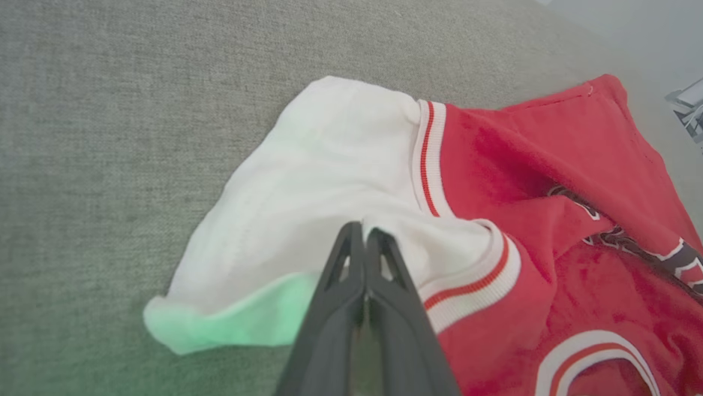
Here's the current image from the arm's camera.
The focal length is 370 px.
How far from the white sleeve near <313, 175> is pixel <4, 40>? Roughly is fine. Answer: Roughly 0.12 meters.
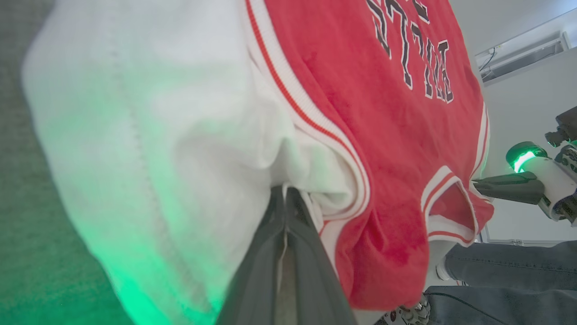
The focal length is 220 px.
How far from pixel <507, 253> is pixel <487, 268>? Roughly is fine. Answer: Roughly 0.07 meters.
